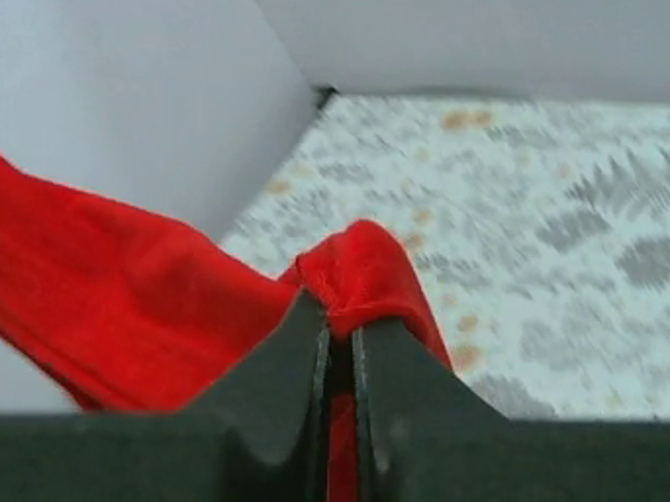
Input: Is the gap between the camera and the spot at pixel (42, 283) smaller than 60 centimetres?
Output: Yes
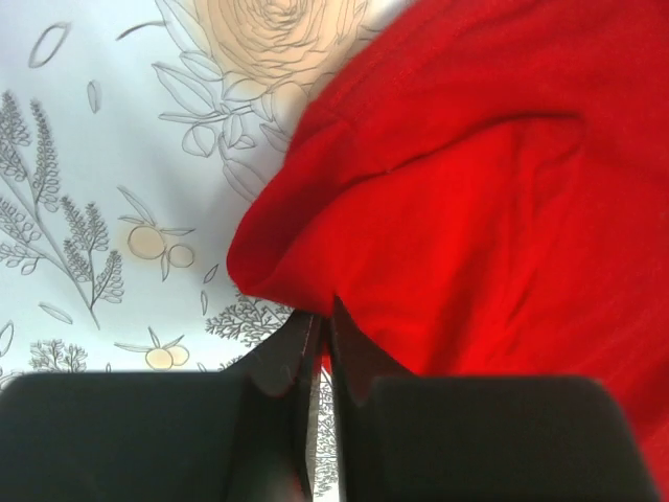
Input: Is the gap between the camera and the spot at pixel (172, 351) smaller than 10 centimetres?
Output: No
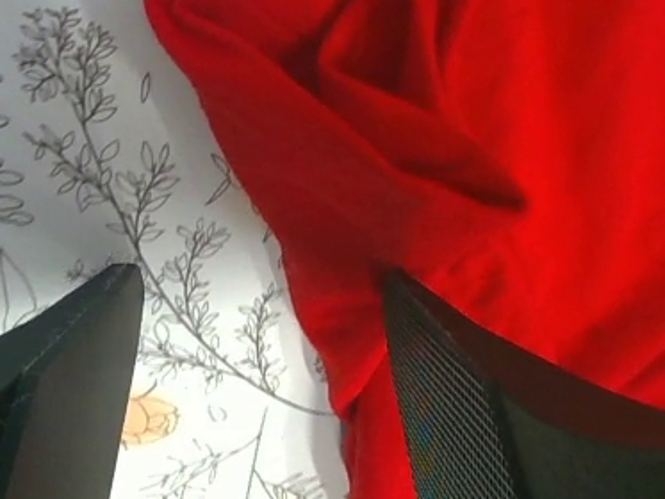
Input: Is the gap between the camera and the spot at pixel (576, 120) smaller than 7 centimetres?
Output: No
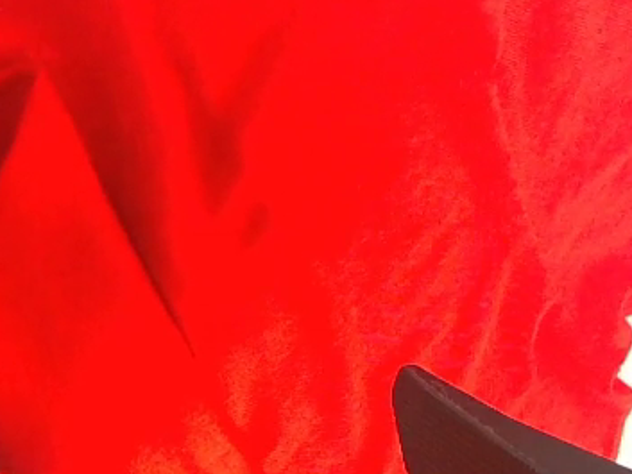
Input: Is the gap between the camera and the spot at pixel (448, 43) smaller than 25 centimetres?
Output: Yes
